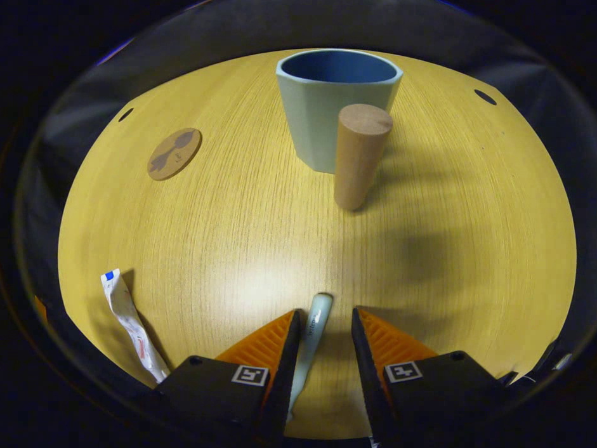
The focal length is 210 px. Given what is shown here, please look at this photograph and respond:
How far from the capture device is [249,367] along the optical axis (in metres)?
0.067

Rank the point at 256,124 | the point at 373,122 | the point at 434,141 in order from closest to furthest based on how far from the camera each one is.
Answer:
the point at 373,122, the point at 434,141, the point at 256,124

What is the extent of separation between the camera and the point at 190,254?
0.168 meters

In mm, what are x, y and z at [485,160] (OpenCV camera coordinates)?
(215, -89, 152)

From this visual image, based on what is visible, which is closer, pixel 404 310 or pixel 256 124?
pixel 404 310

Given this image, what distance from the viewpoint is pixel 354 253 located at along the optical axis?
148mm

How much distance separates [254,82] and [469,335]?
1.482 ft

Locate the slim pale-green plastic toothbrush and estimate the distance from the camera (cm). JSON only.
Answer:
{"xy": [311, 334], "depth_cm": 12.8}

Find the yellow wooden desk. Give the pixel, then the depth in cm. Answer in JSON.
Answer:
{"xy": [455, 236], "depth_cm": 13.8}

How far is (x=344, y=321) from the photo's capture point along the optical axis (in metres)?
0.134

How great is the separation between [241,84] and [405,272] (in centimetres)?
36.2

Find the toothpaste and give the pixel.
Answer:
(129, 321)

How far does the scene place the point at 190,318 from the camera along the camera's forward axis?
0.151m

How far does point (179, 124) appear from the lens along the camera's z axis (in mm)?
231

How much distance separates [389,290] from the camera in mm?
136

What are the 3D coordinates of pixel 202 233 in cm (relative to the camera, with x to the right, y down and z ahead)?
(-8.9, 1.0, 17.2)

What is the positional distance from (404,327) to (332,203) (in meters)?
0.129

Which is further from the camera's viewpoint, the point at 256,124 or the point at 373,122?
the point at 256,124

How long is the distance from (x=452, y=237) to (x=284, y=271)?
14.6 cm

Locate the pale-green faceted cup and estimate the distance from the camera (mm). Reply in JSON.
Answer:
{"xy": [316, 122], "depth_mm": 112}

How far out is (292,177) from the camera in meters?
0.175
